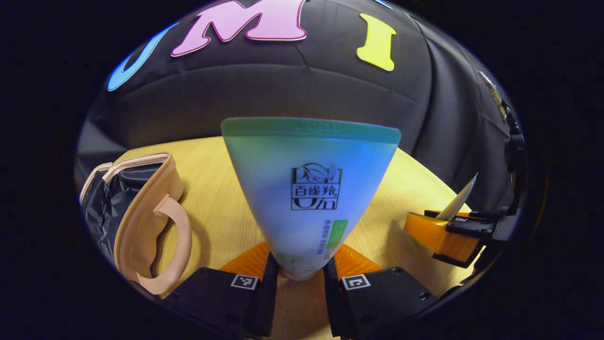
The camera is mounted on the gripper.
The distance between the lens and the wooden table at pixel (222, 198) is 0.205 meters.
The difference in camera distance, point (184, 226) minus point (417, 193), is -0.135 meters.
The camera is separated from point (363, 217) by 0.190 meters.
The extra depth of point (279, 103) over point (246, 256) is 0.278 meters.
